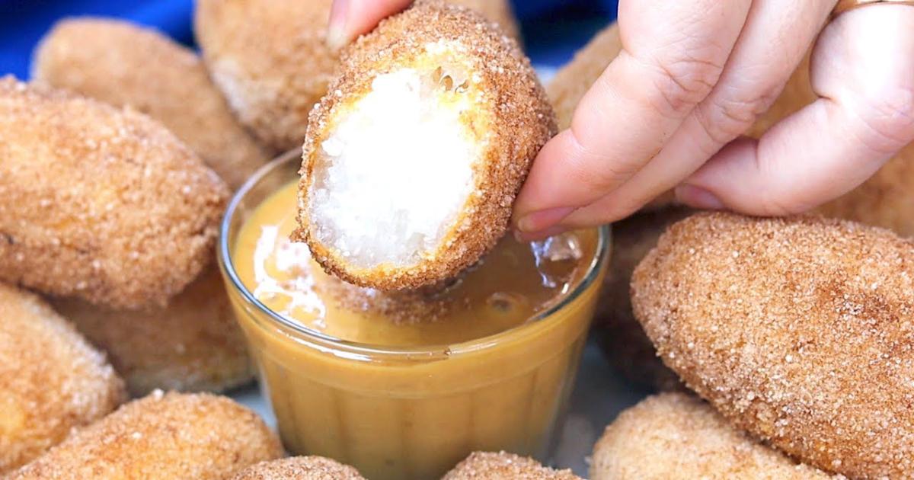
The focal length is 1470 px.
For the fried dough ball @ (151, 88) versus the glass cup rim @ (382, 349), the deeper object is the fried dough ball.
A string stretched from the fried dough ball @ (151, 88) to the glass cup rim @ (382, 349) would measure 11.3 centimeters.
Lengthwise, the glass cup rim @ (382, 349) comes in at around 6.9 centimeters.
